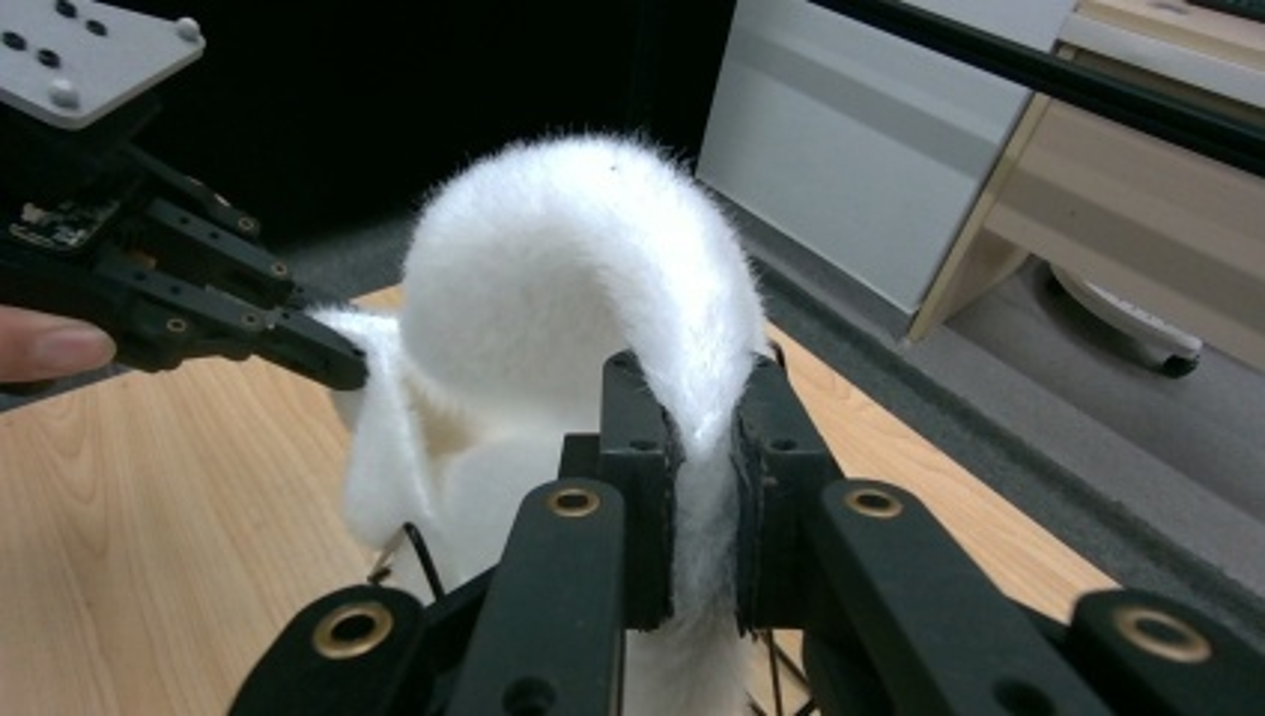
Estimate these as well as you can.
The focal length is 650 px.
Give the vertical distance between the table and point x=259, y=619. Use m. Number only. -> 0.000
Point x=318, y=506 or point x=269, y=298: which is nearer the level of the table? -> point x=318, y=506
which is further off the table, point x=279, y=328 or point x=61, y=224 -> point x=61, y=224
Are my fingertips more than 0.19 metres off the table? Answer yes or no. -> Yes
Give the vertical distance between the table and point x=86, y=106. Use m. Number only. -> 0.266
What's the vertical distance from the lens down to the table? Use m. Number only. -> 0.346
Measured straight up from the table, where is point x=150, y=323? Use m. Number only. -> 0.200
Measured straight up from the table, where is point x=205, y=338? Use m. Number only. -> 0.189
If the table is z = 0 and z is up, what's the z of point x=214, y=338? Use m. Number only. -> 0.188
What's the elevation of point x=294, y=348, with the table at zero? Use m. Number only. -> 0.178
